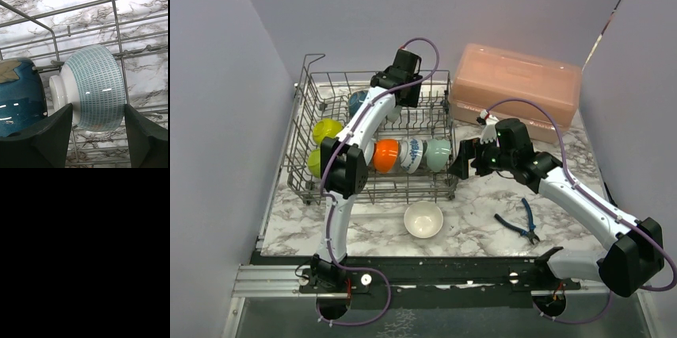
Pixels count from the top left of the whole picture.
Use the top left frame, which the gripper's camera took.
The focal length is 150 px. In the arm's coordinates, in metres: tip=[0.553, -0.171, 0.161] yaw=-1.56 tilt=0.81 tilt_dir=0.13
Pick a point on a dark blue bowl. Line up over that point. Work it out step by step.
Dark blue bowl: at (11, 98)
Where the gripper would land: (98, 106)
Gap right in the picture ≈ -0.093 m
Gap up in the picture ≈ 0.008 m
Picture right, in the arm's axes = (cos(yaw), sin(yaw)) = (cos(-1.56), sin(-1.56)) = (0.011, -1.000)
Picture up, in the arm's axes = (-sin(yaw), cos(yaw)) = (1.000, 0.011)
Move = gap right × picture right + gap up × picture up = -0.093 × (0.011, -1.000) + 0.008 × (1.000, 0.011) = (0.007, 0.093) m
New position = tip + move = (0.553, -0.171) + (0.007, 0.093) = (0.560, -0.078) m
Distance to move = √(0.007² + 0.093²) = 0.093 m
Lined up before moving (within 0.02 m)? 0.093 ≥ 0.02, so no
